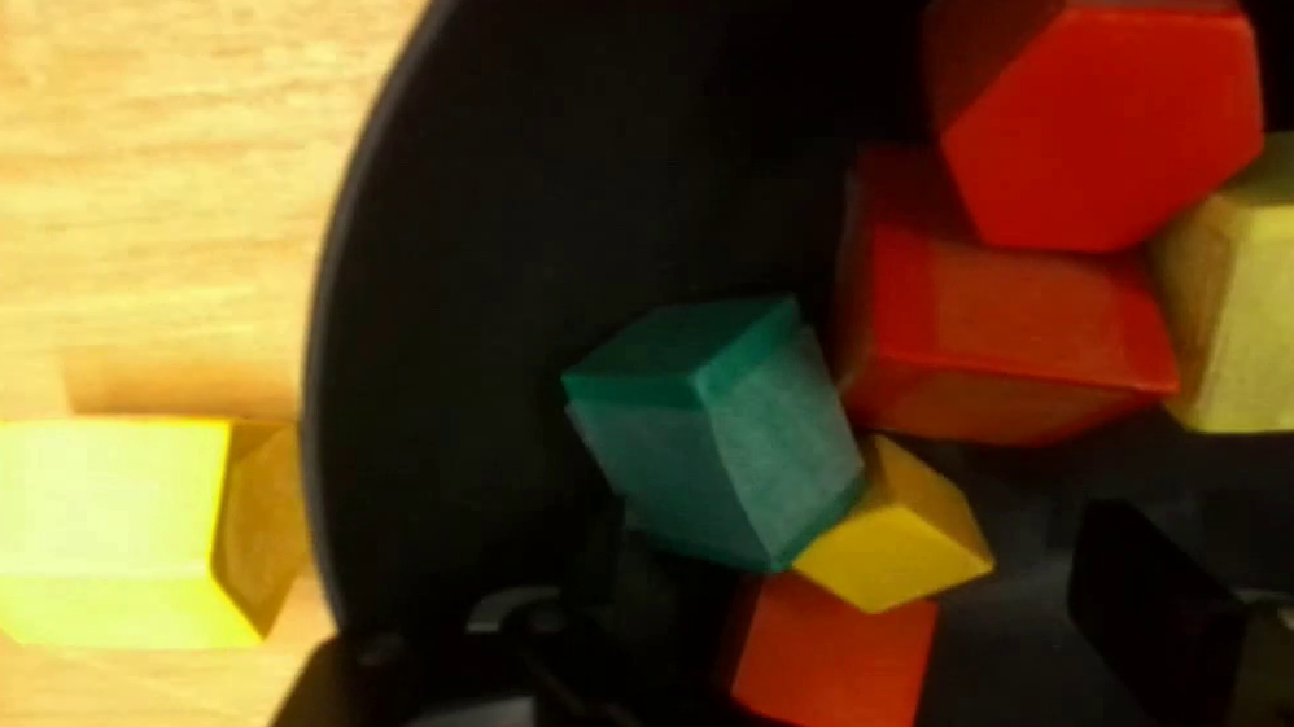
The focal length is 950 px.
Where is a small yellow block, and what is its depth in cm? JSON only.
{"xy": [121, 538], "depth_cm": 14.2}
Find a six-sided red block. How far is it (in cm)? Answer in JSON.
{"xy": [829, 661], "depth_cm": 15.0}
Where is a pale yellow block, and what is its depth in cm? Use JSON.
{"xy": [904, 547], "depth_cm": 13.7}
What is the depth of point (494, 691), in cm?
11.2
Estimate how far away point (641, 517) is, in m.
0.144
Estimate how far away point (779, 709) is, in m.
0.145
